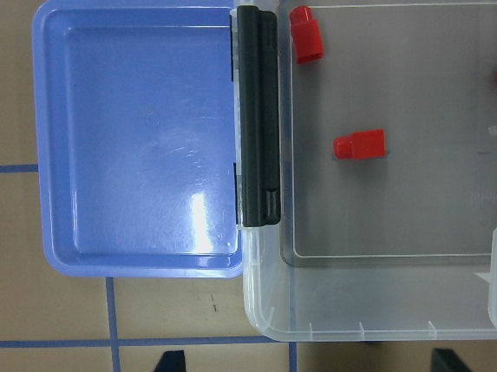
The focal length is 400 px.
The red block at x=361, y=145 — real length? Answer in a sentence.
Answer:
From one end to the other, the red block at x=361, y=145 is roughly 5.8 centimeters.
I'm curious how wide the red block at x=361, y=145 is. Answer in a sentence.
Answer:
Edge to edge, the red block at x=361, y=145 spans 3.1 centimeters.
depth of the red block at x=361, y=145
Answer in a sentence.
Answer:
The camera is separated from the red block at x=361, y=145 by 46.5 centimeters.
